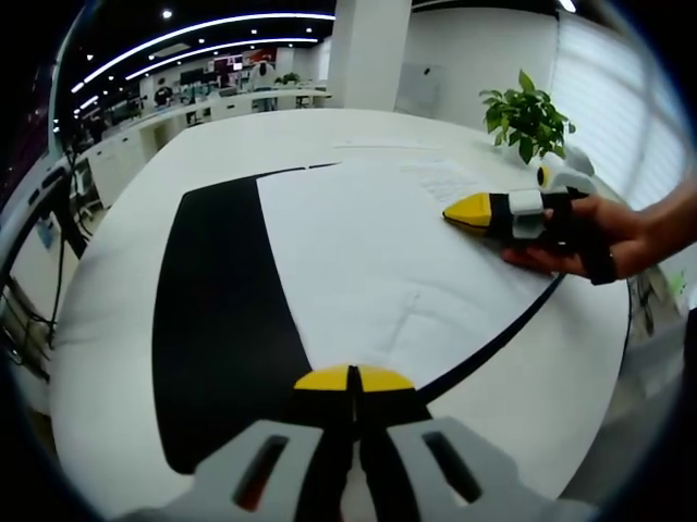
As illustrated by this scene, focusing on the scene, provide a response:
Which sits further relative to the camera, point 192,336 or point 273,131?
point 273,131

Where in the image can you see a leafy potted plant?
[526, 117]

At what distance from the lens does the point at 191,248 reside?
179 millimetres

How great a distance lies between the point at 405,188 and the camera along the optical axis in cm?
28.0

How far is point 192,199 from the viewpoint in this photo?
0.787 feet

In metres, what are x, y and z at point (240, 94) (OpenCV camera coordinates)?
(-1.891, -2.843, 2.789)

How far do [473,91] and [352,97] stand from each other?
148.2 centimetres

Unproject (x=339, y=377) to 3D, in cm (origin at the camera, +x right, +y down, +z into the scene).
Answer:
(-0.5, 5.2, 9.2)

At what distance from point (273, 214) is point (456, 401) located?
225mm

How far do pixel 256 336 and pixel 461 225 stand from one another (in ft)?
0.734

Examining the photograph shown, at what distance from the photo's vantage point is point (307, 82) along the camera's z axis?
4.542m

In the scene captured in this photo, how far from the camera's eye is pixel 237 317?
13.9cm

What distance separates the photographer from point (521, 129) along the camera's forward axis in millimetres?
538

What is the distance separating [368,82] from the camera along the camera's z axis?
2.139 metres

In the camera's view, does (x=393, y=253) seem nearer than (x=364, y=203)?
Yes

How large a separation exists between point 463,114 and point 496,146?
6.447ft

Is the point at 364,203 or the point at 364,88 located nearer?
the point at 364,203

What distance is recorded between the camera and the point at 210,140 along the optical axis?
44.7 cm
